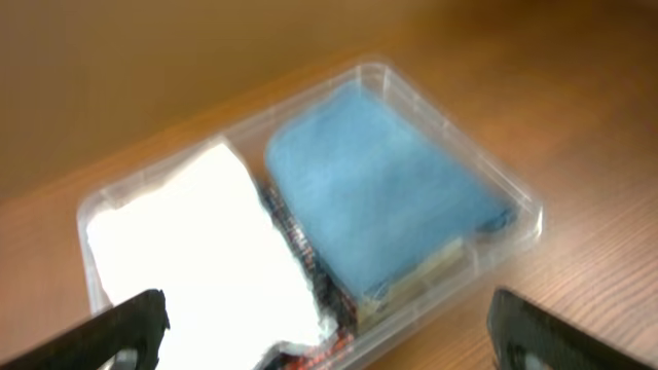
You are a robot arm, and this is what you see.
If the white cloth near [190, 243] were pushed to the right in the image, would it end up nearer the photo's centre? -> yes
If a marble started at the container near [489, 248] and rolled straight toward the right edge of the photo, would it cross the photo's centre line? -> no
